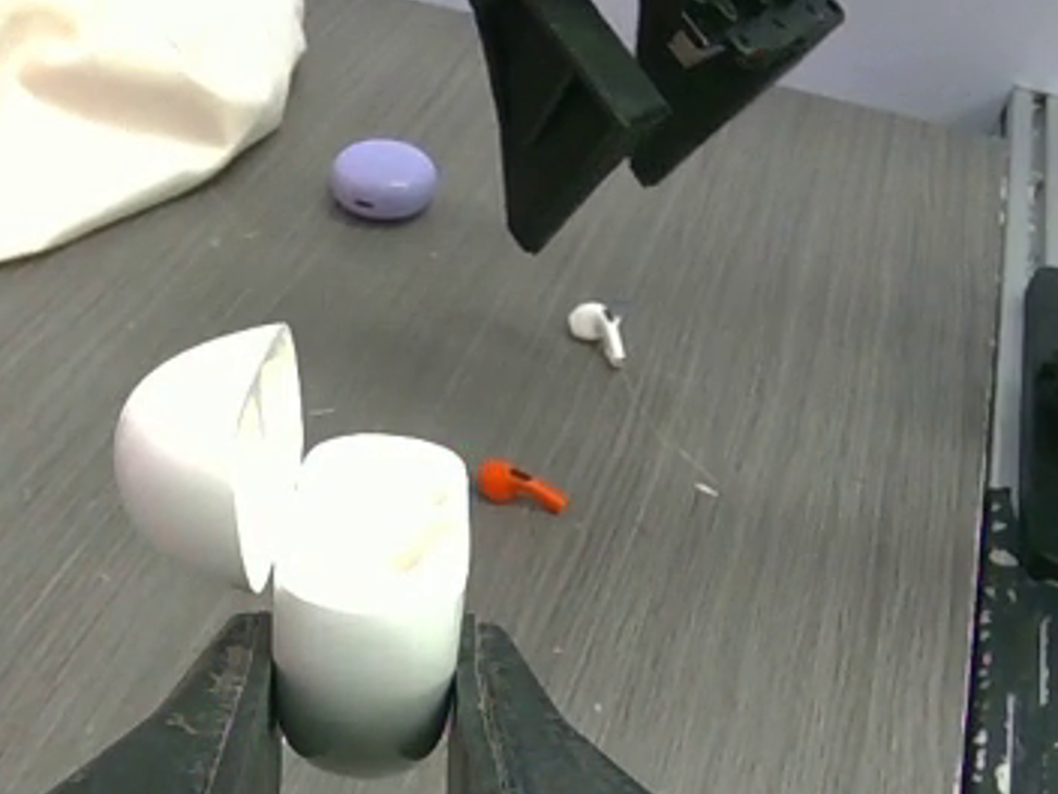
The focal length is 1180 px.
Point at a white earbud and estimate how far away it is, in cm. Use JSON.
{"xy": [593, 323], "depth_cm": 48.4}
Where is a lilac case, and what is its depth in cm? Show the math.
Position in the image: (380, 175)
Opposite edges: (332, 180), (437, 180)
Span in the image = 437 - 332 = 105 px
Real span ~ 4.8 cm
Distance from the camera = focal length * real span / span in the image = 1180 * 4.8 / 105 = 53.9 cm
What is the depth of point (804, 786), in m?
0.34
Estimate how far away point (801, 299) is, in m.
0.52
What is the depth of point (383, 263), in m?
0.52
